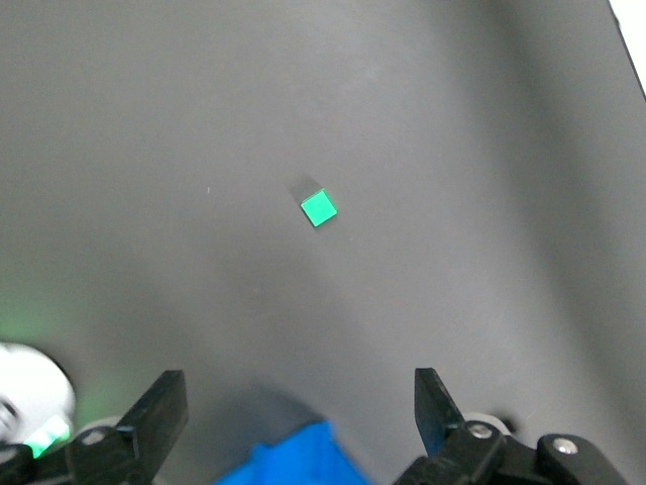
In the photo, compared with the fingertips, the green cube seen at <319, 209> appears higher.
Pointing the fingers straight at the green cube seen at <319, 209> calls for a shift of 0.0 cm right and 8.0 cm up.
